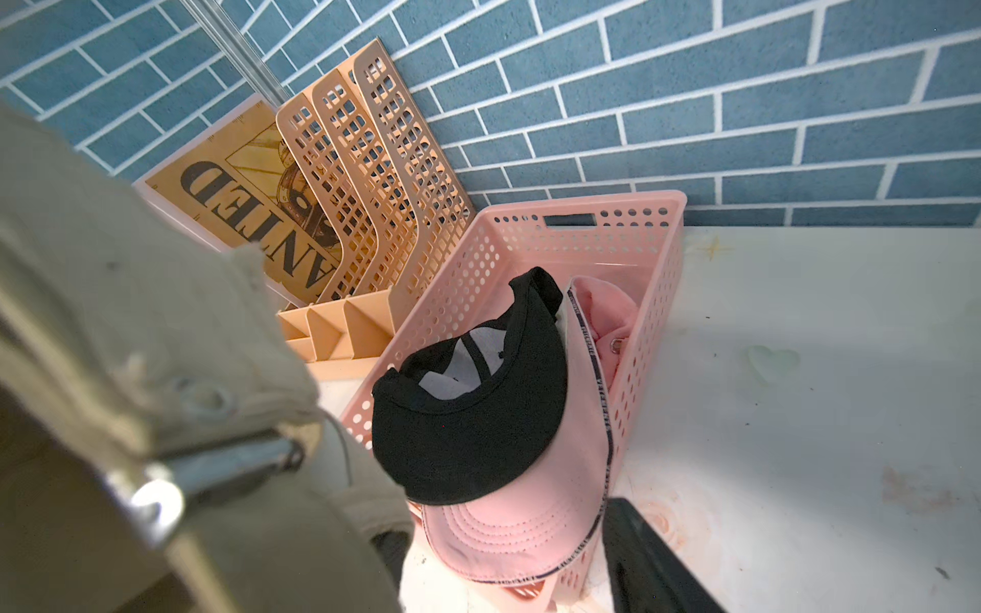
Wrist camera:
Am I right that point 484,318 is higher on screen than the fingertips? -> yes
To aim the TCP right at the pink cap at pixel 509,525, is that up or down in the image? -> down
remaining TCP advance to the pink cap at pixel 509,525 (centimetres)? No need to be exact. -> 7
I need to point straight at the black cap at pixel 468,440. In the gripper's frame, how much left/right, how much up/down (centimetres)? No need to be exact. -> 2 to the left, then 10 down
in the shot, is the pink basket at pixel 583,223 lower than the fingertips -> no
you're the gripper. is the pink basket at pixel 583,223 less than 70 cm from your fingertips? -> yes
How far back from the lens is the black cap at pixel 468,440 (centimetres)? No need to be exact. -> 25
